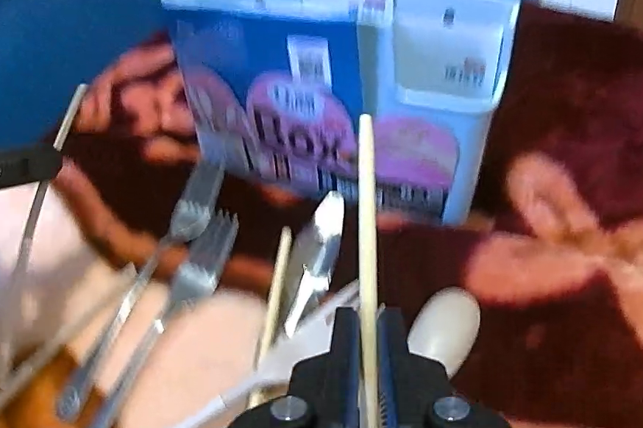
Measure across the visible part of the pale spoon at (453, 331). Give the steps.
Real span ≈ 2.9 cm
Edge pixels: (419, 311), (473, 343)
Span in pixels = √((473 - 419)² + (343 - 311)²) = 63 px
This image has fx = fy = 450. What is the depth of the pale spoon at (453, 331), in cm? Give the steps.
Depth = focal length · real span / span in pixels = 450 · 2.9 / 63 = 20.7 cm
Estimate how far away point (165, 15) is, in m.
0.21
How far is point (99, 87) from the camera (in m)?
0.39
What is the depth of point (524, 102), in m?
0.32
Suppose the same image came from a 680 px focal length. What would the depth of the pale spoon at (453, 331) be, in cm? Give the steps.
Depth = focal length · real span / span in pixels = 680 · 2.9 / 63 = 31.3 cm
